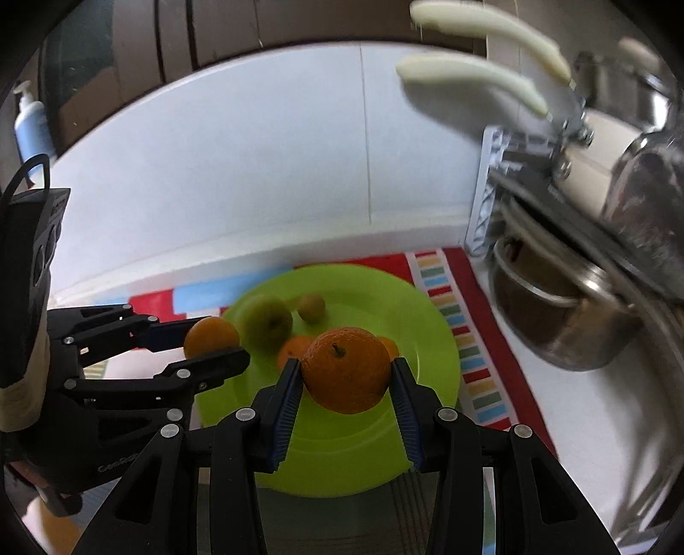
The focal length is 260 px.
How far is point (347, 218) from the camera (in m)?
0.286
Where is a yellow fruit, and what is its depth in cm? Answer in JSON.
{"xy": [212, 334], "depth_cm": 14.3}
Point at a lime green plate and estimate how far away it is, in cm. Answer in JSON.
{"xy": [338, 455], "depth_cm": 15.5}
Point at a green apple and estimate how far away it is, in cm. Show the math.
Pixel: (264, 319)
Endpoints: (235, 320), (292, 325)
Apparent size = √((292 - 235)² + (325 - 320)²) = 57 px
Physical size ≈ 4.8 cm
Distance from the camera = focal length · physical size / apparent size = 260 · 4.8 / 57 = 21.9 cm
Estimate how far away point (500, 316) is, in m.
0.237
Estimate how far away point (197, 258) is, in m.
0.275
